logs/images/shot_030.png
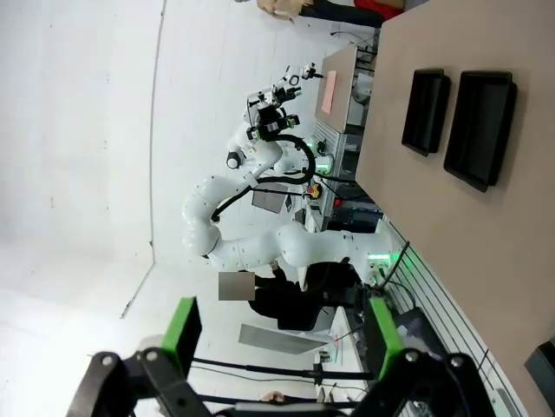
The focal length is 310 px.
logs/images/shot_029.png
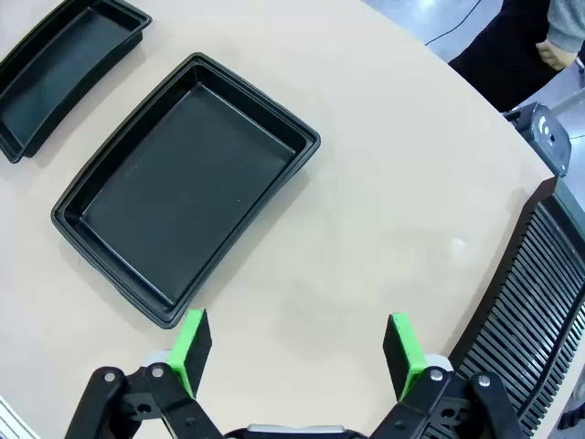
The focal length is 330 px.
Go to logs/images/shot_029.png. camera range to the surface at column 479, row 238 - 1 ft
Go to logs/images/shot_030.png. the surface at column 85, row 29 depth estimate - 9 ft
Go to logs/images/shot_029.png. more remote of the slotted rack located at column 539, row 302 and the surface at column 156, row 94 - the slotted rack located at column 539, row 302
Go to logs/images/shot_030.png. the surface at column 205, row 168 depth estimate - 12 ft
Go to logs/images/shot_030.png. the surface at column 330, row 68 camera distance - 8 ft
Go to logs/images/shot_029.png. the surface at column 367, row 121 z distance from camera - 1 ft
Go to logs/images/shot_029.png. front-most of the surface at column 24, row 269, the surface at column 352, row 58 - the surface at column 24, row 269
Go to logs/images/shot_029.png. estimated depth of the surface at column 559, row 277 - 1 ft
